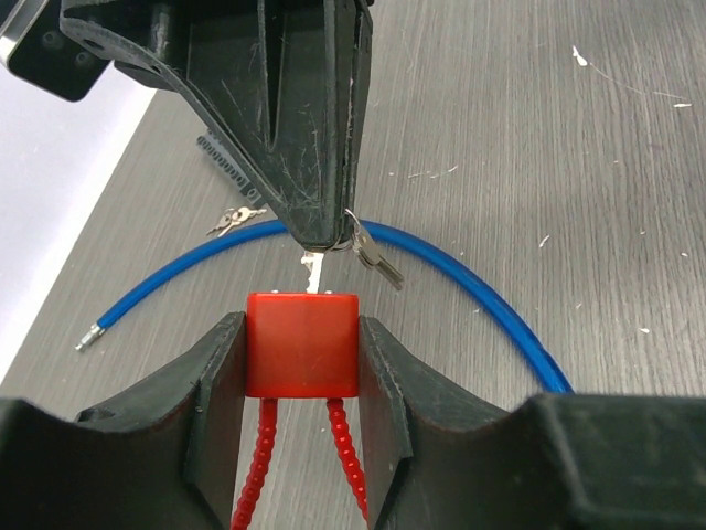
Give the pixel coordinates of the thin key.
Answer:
(313, 269)

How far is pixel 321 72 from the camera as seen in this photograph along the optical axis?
0.146 meters

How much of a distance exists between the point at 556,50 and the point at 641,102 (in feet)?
0.296

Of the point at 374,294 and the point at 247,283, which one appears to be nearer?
the point at 374,294

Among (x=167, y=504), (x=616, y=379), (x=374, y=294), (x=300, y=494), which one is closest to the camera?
(x=167, y=504)

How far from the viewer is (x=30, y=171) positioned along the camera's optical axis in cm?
54.8

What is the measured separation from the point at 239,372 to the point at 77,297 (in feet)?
1.524

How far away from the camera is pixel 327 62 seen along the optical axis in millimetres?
137

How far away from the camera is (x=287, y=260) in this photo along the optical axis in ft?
1.295

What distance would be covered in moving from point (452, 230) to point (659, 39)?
0.654ft

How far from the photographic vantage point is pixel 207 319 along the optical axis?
15.63 inches

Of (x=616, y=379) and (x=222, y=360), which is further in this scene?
(x=616, y=379)

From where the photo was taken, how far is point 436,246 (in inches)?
13.47

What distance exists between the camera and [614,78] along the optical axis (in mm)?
354

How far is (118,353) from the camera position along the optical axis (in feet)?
1.383

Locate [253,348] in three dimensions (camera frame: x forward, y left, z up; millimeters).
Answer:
(133, 28, -24)

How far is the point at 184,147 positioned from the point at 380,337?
1.705 ft

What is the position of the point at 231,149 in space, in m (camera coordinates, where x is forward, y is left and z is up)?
(0.152, 0.040, 0.037)
